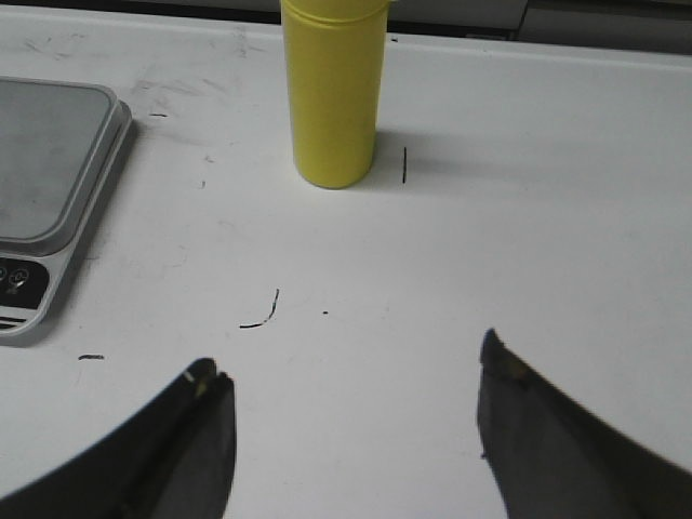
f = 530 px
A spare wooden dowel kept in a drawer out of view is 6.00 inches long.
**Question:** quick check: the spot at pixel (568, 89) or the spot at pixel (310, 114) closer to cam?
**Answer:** I'd say the spot at pixel (310, 114).

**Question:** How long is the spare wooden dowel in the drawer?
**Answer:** 6.00 inches

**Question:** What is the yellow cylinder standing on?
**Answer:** The yellow cylinder is standing on a white tabletop.

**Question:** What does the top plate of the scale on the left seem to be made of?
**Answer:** It seems to be made of grey metal.

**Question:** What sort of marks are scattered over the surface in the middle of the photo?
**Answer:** Short black lines and specks

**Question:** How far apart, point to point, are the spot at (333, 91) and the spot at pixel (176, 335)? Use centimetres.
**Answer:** Best guess: 18.3cm.

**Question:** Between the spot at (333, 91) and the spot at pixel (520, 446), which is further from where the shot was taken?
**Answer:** That would be the spot at (333, 91).

